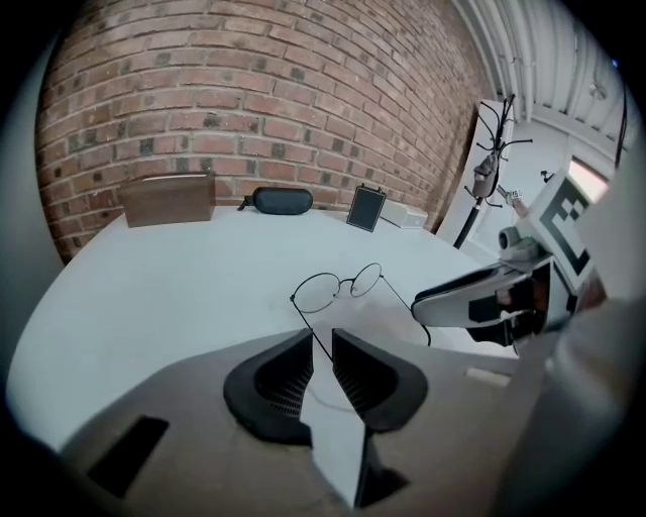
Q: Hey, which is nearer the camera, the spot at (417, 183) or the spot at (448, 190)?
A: spot at (417, 183)
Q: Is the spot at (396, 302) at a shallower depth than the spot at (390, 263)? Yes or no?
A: yes
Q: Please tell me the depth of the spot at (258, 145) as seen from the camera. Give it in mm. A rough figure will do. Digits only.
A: 346
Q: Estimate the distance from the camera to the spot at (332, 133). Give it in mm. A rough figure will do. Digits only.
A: 416
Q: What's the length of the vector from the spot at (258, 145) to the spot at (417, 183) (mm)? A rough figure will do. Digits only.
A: 839
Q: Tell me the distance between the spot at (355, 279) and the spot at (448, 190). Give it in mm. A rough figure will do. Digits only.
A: 1395
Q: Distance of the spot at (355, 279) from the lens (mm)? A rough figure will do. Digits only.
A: 245
